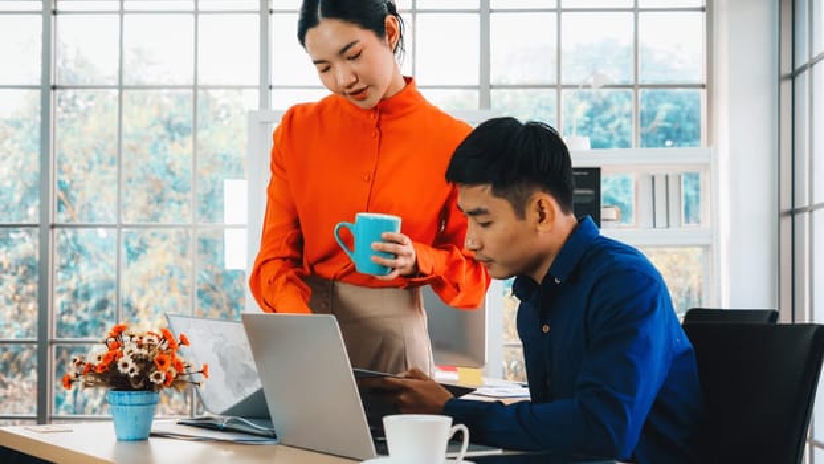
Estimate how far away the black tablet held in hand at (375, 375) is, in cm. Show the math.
Endpoints: (353, 373), (475, 390)
Actual size ~ 19.1 cm
Size in pixels = sqrt((475 - 353)**2 + (390 - 373)**2) = 123 px
Focal length ~ 1000 px
Depth = focal length * actual size / size in pixels = 1000 * 19.1 / 123 = 155.3 cm
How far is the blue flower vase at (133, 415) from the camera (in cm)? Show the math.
Endpoints: (107, 400), (159, 400)
Actual size ~ 8.3 cm
Size in pixels = 159 - 107 = 52 px
Depth = focal length * actual size / size in pixels = 1000 * 8.3 / 52 = 159.6 cm
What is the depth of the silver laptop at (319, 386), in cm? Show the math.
Endpoints: (243, 314), (376, 456)
Actual size ~ 26.8 cm
Size in pixels = sqrt((376 - 243)**2 + (456 - 314)**2) = 195 px
Depth = focal length * actual size / size in pixels = 1000 * 26.8 / 195 = 137.4 cm
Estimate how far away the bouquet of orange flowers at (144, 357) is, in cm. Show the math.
Endpoints: (63, 374), (208, 377)
Actual size ~ 23.6 cm
Size in pixels = sqrt((208 - 63)**2 + (377 - 374)**2) = 145 px
Depth = focal length * actual size / size in pixels = 1000 * 23.6 / 145 = 162.8 cm
